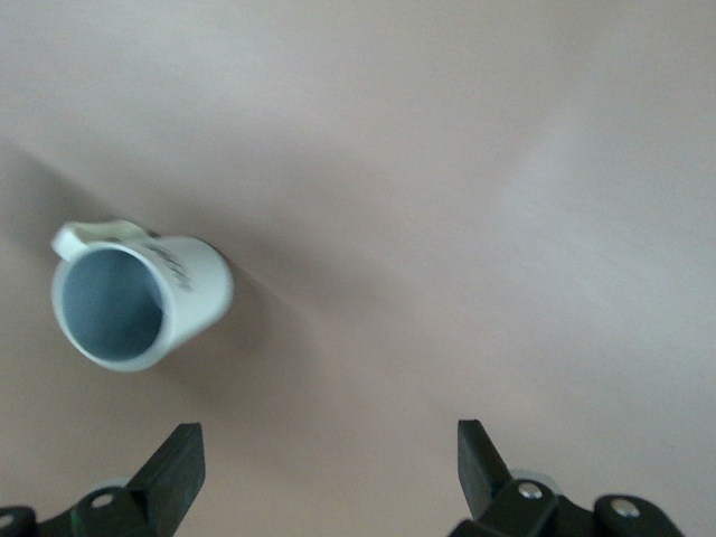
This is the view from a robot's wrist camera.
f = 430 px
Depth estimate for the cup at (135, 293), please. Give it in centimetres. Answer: 32.8 cm
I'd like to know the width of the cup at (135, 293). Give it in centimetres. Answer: 12.1 cm
